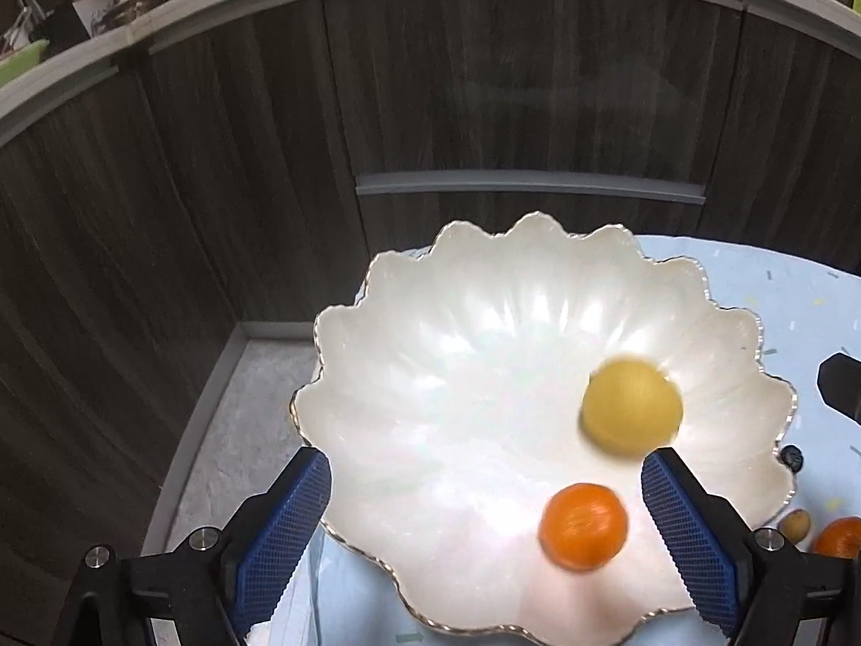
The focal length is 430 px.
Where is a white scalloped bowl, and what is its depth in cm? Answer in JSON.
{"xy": [442, 401], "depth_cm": 28.1}
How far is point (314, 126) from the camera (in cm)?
57.0
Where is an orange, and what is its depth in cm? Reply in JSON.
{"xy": [585, 526], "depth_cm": 19.1}
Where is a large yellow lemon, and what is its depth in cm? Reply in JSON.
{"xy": [631, 413], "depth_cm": 23.3}
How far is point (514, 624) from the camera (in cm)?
14.6
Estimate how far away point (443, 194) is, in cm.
66.0
